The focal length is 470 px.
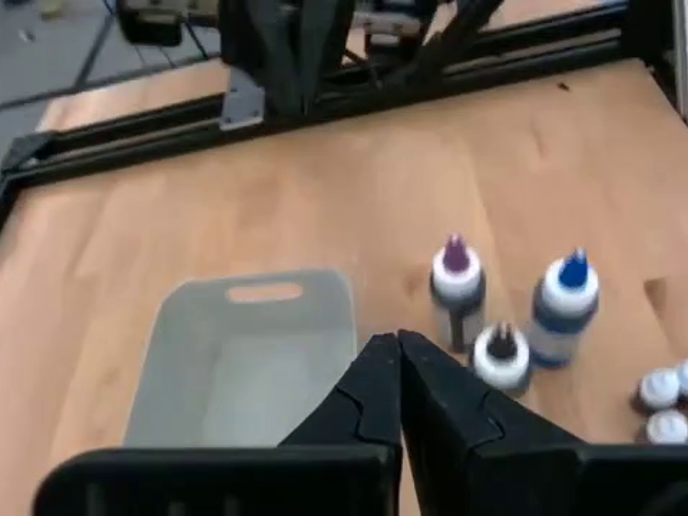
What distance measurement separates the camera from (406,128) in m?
0.468

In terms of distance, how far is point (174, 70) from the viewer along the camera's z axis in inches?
23.97

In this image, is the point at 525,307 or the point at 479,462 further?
the point at 525,307

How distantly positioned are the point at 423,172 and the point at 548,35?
203 mm

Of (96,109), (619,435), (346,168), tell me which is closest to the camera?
(619,435)

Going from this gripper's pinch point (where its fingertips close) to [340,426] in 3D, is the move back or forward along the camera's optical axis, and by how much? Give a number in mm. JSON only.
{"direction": "back", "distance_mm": 46}

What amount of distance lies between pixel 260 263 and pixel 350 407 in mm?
359

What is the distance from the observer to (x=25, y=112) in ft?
7.339

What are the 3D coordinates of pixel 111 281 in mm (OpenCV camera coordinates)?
(-225, 23, 449)

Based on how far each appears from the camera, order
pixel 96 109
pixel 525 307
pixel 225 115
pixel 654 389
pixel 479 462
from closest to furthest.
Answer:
pixel 479 462 < pixel 654 389 < pixel 525 307 < pixel 225 115 < pixel 96 109

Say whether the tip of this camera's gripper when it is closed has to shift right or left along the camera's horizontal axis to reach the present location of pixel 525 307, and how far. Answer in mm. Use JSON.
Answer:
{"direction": "right", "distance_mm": 122}

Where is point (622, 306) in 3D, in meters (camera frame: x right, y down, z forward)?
(0.197, 0.034, 0.323)

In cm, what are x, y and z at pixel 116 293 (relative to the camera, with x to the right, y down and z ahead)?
(-21.5, 3.3, 43.9)

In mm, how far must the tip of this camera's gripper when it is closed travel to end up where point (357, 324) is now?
257

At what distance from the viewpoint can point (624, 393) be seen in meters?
0.293

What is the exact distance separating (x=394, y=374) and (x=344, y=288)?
0.711 ft

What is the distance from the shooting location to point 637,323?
31.4cm

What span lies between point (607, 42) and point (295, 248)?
14.20 inches

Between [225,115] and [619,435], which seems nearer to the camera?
[619,435]

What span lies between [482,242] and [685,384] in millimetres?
167

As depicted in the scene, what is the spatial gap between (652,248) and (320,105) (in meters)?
0.335

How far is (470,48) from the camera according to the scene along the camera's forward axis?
0.480m

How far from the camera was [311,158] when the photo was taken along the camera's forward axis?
47.6 cm

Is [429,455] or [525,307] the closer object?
[429,455]

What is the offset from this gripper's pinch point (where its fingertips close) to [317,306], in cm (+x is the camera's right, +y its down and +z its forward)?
(-3.1, 1.5, 23.1)

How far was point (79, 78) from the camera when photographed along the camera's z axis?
2.251 metres

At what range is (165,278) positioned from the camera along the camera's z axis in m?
0.435
